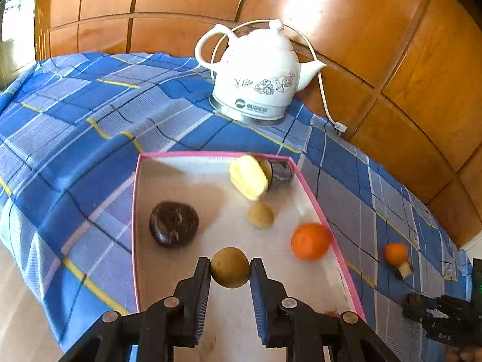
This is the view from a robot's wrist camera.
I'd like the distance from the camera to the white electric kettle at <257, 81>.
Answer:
276 millimeters
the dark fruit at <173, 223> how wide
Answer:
43 millimeters
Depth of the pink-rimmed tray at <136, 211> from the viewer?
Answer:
161 millimeters
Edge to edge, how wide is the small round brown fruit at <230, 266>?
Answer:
23 millimeters
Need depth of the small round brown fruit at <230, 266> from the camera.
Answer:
109 millimeters
